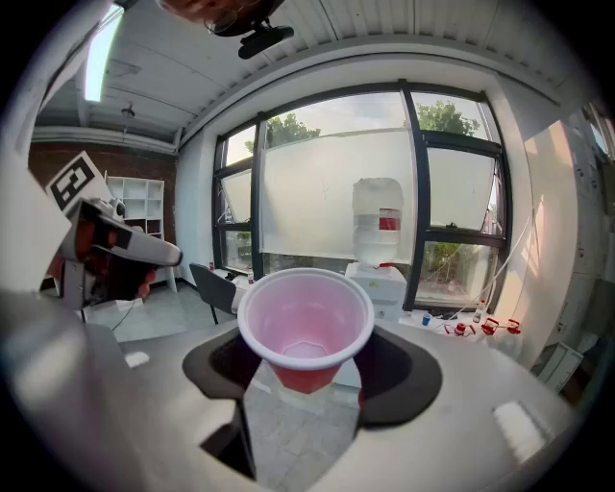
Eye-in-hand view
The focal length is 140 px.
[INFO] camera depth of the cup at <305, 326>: 0.1 meters
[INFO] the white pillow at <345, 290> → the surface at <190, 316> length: Not found
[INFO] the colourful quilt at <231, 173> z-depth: Not in the image
